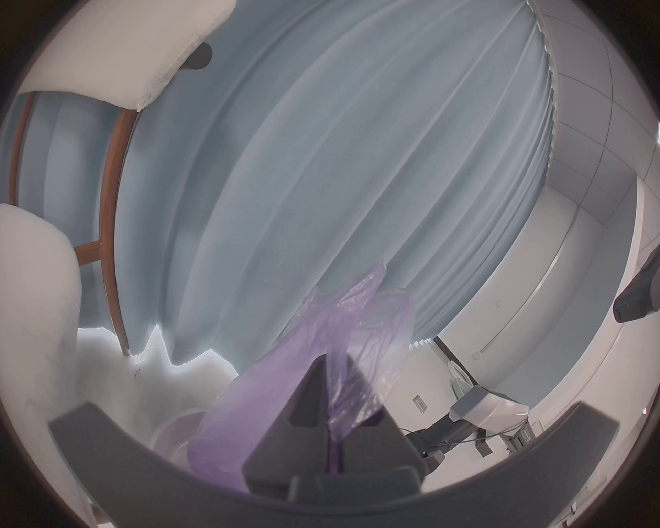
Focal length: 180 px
Q: distance from camera to pixel (176, 321)? Give it in cm. Format: JSON
A: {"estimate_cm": 31.4}
Q: Which is closer to the camera if you compare pixel (372, 240) and pixel (311, 201)? Format: JSON
A: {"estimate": "pixel (311, 201)"}
Q: Tell me the depth offset from pixel (201, 231) to pixel (257, 292). Give it in cm. Format: JSON
A: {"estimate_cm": 16.1}
